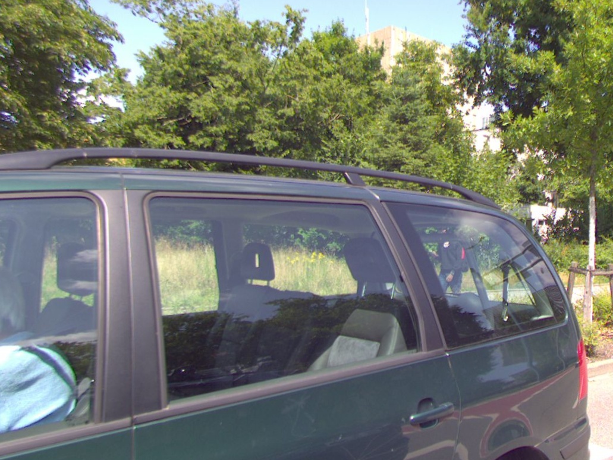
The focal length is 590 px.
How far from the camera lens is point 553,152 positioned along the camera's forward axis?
8.45 meters

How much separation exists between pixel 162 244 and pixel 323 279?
655mm

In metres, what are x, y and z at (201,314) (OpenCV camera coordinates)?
(-0.53, 0.42, 3.15)

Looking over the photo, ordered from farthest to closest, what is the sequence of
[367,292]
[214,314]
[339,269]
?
[367,292]
[214,314]
[339,269]

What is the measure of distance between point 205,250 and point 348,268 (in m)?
0.45

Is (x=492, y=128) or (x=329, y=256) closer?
(x=329, y=256)

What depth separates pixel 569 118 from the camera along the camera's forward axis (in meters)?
8.16

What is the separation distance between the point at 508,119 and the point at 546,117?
0.63 metres

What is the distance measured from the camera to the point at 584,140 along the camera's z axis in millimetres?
8605

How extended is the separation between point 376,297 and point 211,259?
2.18m

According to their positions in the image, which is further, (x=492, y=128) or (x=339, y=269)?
(x=492, y=128)

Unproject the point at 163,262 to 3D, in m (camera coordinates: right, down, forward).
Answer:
(-0.36, 0.08, 1.58)

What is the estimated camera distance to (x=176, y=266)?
1.72m

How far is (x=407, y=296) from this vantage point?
144 inches

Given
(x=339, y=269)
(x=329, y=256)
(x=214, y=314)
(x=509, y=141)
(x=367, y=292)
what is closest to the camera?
(x=329, y=256)

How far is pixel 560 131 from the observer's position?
834cm

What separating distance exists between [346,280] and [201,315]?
123cm

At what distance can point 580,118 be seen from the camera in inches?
323

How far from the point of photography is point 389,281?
372 cm

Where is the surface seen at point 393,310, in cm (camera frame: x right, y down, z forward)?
(54, 48, 361)

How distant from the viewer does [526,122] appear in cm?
825

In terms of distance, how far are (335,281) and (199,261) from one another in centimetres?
69

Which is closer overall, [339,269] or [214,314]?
[339,269]
